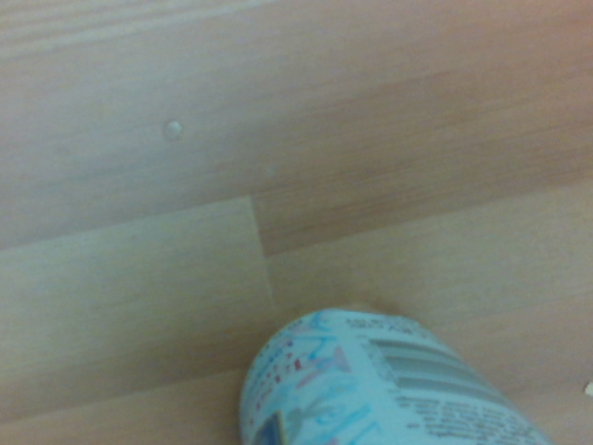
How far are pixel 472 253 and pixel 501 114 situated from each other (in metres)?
0.036

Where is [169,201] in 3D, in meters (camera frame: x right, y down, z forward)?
(-0.032, -0.005, 0.208)

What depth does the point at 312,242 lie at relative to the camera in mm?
212

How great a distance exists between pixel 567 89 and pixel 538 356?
0.068m

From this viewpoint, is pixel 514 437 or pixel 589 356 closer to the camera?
pixel 514 437

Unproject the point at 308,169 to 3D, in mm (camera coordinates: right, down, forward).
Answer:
(3, -13, 210)

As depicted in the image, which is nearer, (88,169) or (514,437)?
(514,437)

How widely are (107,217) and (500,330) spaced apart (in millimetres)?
105

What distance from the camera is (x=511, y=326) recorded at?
0.719ft

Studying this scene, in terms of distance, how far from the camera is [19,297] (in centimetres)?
20.6

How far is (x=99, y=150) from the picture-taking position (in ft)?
0.672

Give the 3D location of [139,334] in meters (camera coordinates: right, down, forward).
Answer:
(-0.040, 0.029, 0.210)

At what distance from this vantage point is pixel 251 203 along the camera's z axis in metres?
0.210

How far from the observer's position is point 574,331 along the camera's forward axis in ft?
0.724

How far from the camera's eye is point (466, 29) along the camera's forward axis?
21.1cm

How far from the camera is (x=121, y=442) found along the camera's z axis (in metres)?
0.212

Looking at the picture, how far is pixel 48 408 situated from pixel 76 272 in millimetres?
36

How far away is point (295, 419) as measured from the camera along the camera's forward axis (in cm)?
14.4

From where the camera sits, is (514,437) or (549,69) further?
(549,69)

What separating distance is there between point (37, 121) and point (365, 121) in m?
0.081

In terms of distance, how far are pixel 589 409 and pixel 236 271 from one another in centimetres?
9.9
